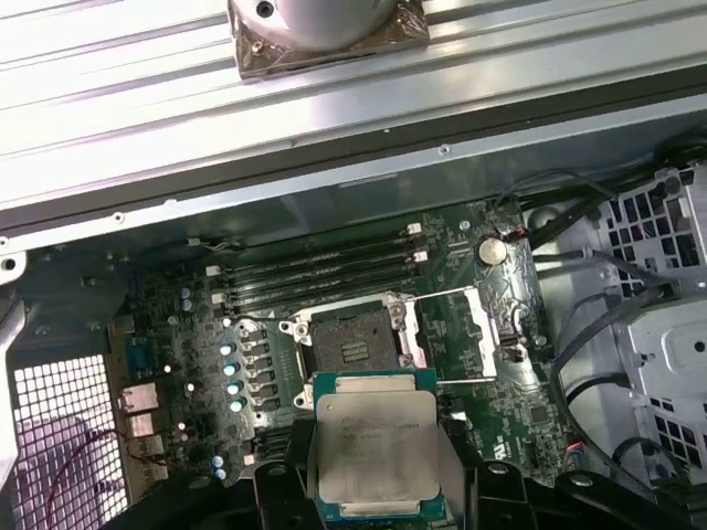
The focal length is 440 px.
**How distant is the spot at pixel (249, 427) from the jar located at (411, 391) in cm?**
This photo doesn't show any jar.

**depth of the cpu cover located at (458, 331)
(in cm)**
32.1 centimetres

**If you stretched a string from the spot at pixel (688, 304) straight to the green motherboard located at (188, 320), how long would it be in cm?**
32.0 centimetres

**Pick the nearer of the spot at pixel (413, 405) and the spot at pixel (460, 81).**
The spot at pixel (413, 405)

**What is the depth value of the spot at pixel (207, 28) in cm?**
36.9 centimetres

